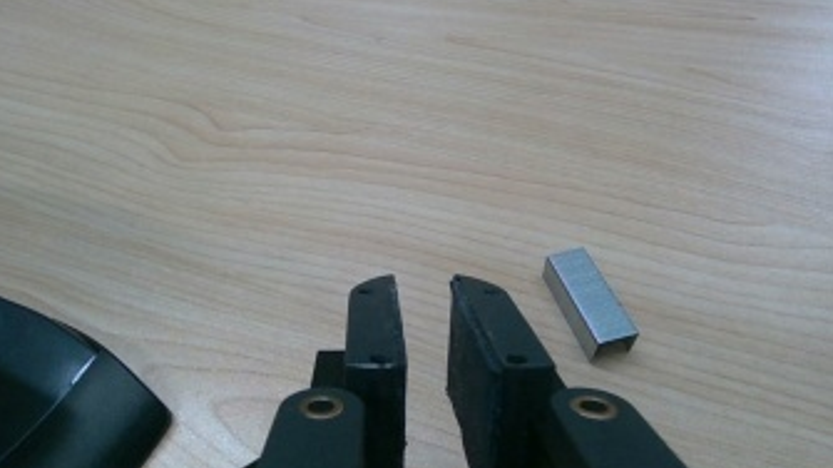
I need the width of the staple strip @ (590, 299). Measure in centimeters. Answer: 1.5 cm
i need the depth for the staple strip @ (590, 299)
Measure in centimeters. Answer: 15.9 cm
